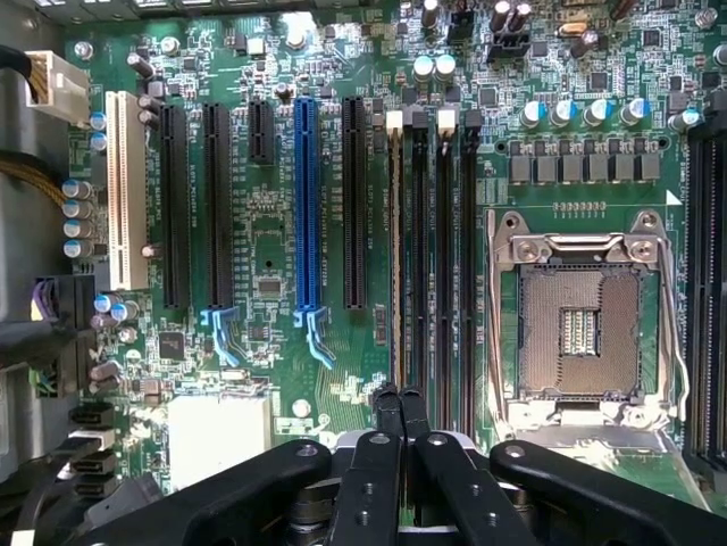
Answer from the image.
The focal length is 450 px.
Does the camera see the surface at (x=378, y=521) at a greater distance than the surface at (x=336, y=51)? Reply YES or NO.
NO

i need the depth for the surface at (x=242, y=529)
0.087 meters

need distance the surface at (x=242, y=529) to the surface at (x=336, y=51)
0.184 meters

Find the depth of the surface at (x=158, y=414).
0.209 meters

Along the viewing direction, how far away is the surface at (x=435, y=42)?
0.191 meters

Depth estimate for the surface at (x=324, y=390), please.
0.201 meters

what is distance of the surface at (x=59, y=214) to the camera
0.206 meters

